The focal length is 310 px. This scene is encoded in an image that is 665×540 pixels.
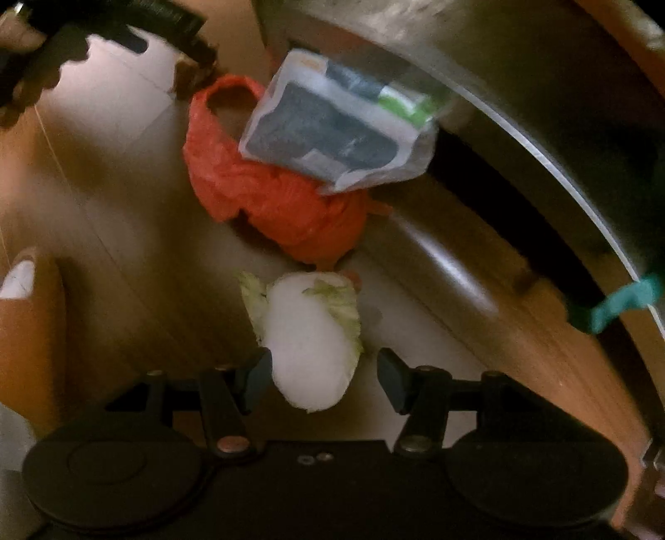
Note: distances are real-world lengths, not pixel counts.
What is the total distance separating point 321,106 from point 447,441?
0.219 meters

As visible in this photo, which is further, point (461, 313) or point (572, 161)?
point (461, 313)

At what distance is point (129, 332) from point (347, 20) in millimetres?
242

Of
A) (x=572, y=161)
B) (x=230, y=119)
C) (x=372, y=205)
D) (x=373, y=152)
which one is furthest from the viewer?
(x=230, y=119)

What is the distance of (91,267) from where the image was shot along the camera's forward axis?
202 millimetres

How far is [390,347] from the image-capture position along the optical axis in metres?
0.189

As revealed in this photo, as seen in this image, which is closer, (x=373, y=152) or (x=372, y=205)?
(x=373, y=152)

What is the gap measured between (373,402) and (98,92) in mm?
423

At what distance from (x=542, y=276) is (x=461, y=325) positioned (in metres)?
0.079

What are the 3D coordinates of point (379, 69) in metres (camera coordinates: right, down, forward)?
(0.024, -0.098, 0.117)

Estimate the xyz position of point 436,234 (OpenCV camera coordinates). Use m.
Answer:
(0.072, -0.032, 0.196)

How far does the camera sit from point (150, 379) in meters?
0.080

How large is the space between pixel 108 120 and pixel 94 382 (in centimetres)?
25.2

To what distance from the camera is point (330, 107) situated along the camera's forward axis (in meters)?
0.137

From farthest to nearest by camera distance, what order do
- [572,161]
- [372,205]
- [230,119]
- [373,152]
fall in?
[230,119], [372,205], [373,152], [572,161]

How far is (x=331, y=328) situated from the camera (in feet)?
0.531

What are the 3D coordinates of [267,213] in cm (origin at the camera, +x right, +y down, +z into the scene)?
(-3.1, -3.5, 15.1)

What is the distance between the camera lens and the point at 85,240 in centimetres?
20.6

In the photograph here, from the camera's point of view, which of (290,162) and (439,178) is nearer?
(290,162)

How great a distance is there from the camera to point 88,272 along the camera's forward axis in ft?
0.660

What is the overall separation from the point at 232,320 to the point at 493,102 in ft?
0.625

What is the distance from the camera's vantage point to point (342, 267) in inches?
7.78

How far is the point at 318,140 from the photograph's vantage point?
0.142m
